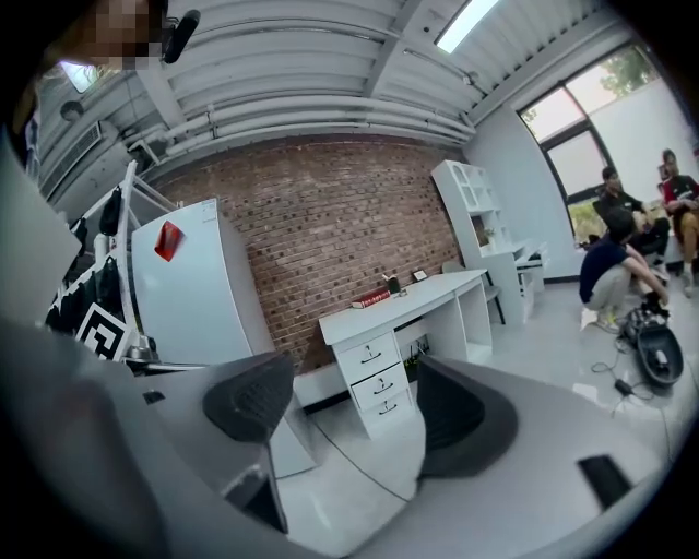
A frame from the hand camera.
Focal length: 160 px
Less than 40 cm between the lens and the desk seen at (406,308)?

no

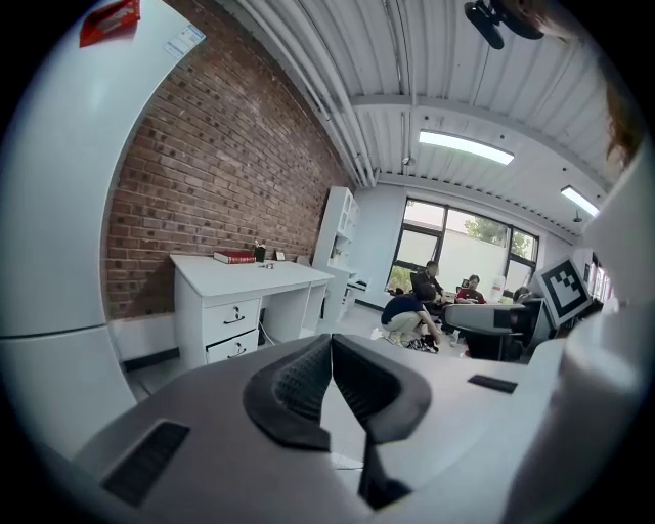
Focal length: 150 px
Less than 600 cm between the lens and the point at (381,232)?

yes

